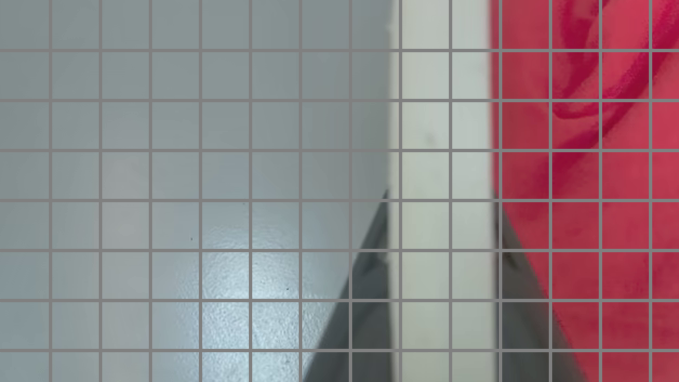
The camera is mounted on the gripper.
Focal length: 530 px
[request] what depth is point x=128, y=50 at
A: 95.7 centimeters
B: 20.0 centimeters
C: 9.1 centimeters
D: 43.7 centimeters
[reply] B
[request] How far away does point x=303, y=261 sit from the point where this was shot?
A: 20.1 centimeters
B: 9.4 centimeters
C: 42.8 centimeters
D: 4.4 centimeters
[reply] A
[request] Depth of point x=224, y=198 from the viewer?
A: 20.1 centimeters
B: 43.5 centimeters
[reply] A
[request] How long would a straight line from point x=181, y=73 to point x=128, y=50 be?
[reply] 2.0 centimeters
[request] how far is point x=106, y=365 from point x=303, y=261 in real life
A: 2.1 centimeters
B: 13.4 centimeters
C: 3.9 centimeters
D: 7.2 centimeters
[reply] D
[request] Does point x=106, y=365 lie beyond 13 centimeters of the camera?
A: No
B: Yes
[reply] B
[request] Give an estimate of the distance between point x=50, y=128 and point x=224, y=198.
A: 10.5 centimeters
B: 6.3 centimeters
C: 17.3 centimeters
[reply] B
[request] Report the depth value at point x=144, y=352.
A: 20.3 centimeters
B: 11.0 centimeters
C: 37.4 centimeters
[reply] A
